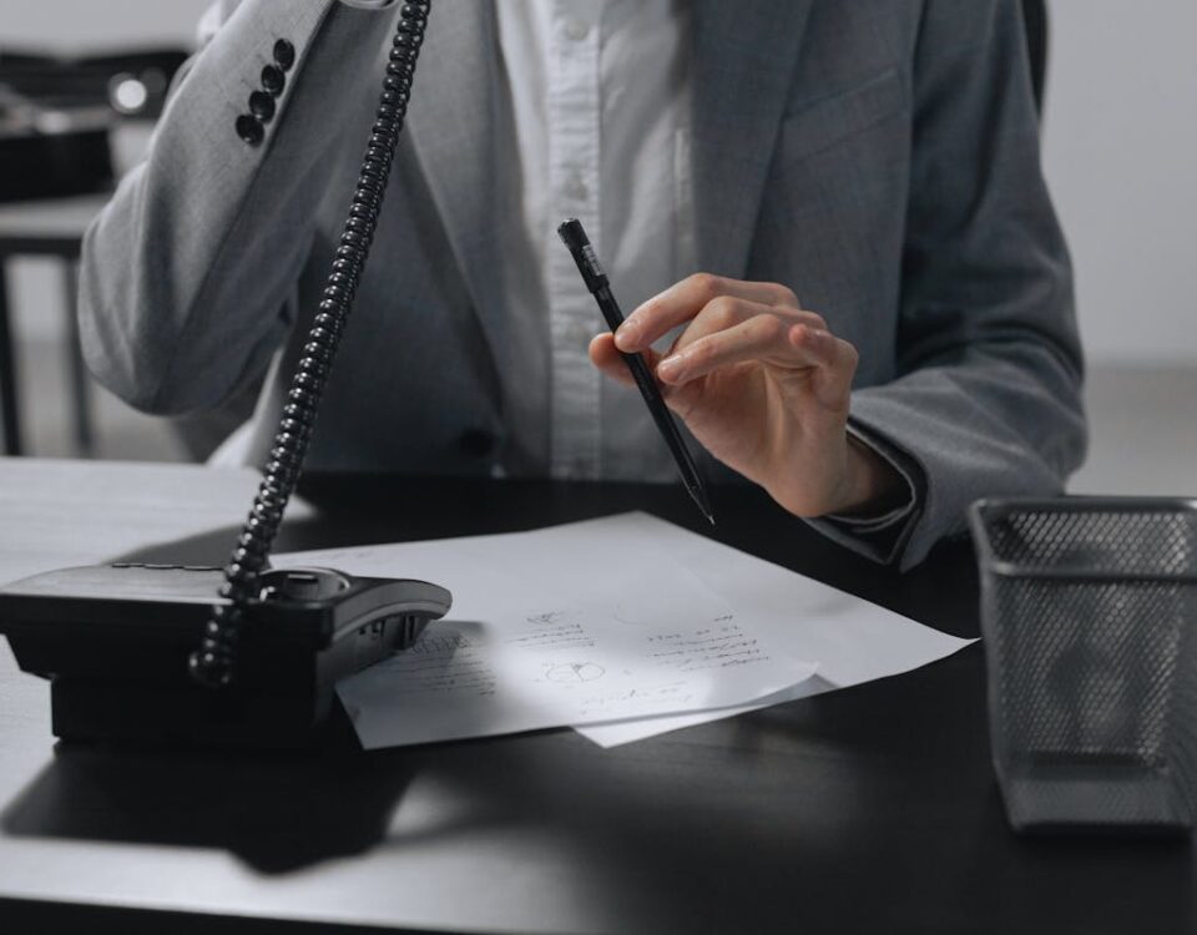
[request] Depth estimate for the spot at pixel (130, 372), please. Tell me briefly.
[reply] The camera is 45.6 in from the spot at pixel (130, 372).
[request] Work out which of the spot at pixel (749, 146) and the black pen at pixel (635, 360) is closer to the camera. Tell me briefly.
[reply] The black pen at pixel (635, 360) is closer.
[request] Give me the depth of the spot at pixel (400, 405). Tell me briefly.
[reply] It's 48.6 in away.
[request] How far into the scene is the spot at pixel (231, 660), counting from the camera? Tell me briefly.
[reply] Roughly 30.9 in.
[request] Say how far the spot at pixel (130, 372) is from the black pen at pixel (635, 360). Tell me briefly.
[reply] ~12.9 in
[request] how far between the spot at pixel (749, 146) and the spot at pixel (400, 405)
Tell me briefly.
[reply] My estimate is 9.2 in.
